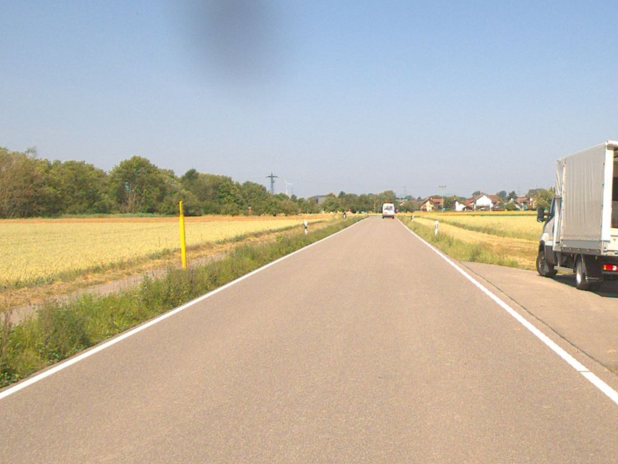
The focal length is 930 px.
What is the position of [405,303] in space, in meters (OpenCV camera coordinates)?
(1.56, 1.10, 14.94)

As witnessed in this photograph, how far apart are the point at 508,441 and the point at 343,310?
26.0ft

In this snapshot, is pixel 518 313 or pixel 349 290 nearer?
pixel 518 313

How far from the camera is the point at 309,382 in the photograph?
8.31 meters

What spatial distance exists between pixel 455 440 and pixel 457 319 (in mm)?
6600

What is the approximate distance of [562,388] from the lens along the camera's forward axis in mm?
7922

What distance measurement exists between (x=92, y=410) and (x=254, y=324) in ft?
17.7

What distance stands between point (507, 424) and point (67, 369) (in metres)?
5.05

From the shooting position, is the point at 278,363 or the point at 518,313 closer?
the point at 278,363

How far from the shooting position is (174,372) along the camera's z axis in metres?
9.23

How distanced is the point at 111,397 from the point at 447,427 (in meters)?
3.14

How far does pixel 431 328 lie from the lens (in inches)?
465

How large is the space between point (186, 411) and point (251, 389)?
89cm

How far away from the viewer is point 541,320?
41.8ft

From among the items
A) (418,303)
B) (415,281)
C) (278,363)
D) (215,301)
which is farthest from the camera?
(415,281)

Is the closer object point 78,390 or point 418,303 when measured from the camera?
point 78,390

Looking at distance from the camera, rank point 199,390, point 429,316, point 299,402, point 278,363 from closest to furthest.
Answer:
point 299,402 < point 199,390 < point 278,363 < point 429,316

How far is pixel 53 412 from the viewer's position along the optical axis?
303 inches

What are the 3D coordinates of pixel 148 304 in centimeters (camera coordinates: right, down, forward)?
(-256, 110, 1523)

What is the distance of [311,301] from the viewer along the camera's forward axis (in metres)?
15.9

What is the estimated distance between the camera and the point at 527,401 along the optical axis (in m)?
7.37

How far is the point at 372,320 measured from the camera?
41.8ft

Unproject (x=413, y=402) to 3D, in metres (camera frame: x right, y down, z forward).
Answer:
(0.82, 1.28, 7.29)
